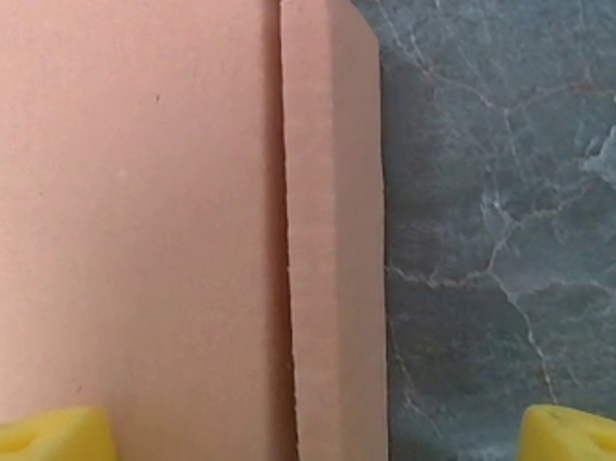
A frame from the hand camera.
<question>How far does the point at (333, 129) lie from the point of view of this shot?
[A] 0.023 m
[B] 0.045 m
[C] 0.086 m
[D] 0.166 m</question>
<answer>C</answer>
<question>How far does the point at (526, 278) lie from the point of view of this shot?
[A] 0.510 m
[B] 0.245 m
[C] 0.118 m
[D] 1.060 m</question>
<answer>C</answer>
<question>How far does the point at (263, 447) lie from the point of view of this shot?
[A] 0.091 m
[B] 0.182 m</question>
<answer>A</answer>
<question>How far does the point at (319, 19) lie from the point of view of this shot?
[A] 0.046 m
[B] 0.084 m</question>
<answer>B</answer>
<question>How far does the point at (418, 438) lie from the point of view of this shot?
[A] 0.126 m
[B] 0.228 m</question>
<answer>A</answer>
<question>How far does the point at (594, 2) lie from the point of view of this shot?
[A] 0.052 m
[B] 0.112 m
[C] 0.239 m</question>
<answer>B</answer>
